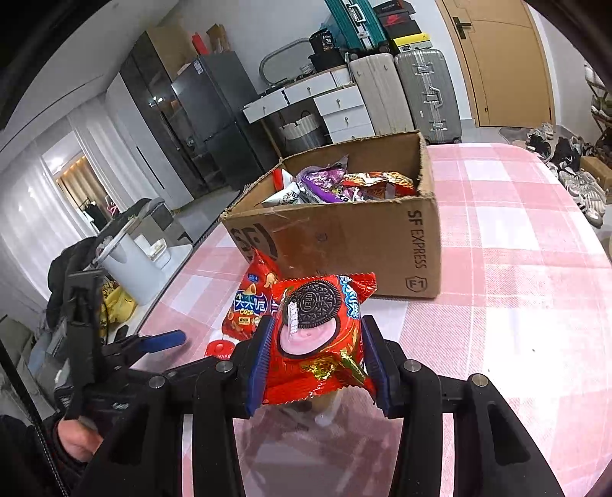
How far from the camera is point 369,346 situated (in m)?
0.090

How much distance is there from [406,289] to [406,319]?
0.026 meters

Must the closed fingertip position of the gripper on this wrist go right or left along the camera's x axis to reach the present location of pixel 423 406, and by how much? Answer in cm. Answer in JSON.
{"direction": "right", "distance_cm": 3.0}

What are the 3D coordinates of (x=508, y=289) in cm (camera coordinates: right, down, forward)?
(17.1, 2.3, 15.8)

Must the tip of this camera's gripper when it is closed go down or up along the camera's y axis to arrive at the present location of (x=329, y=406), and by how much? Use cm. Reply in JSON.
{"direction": "down", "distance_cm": 7.2}

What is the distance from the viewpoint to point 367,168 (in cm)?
27.3

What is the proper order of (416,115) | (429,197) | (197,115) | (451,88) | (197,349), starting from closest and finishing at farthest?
(429,197) < (197,349) < (451,88) < (416,115) < (197,115)

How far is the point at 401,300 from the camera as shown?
7.94 inches

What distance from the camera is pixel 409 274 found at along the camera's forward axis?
175 millimetres

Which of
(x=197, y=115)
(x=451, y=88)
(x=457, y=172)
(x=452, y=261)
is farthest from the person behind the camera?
(x=197, y=115)

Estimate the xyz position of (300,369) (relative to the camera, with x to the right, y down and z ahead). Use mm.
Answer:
(-7, 46, 95)

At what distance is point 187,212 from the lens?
110.92 inches

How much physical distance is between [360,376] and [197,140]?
2.893 metres

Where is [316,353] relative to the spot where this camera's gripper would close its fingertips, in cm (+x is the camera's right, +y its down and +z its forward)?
(-0.1, 0.0, -3.7)

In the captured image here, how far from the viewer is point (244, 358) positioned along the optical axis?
0.265ft

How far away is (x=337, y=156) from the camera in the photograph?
0.281 m

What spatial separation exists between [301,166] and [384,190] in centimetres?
14.6

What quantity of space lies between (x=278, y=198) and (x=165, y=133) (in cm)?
302.2

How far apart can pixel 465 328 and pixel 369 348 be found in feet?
0.394

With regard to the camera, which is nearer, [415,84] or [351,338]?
[351,338]

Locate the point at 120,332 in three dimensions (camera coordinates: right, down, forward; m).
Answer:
(-0.644, 0.224, 0.544)

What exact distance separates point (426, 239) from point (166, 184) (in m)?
3.635

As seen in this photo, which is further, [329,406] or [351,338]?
[329,406]

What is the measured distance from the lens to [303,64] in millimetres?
1543

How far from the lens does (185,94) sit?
157.4 cm

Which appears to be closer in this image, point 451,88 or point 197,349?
point 197,349

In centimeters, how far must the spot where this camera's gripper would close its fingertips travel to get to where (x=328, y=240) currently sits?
7.7
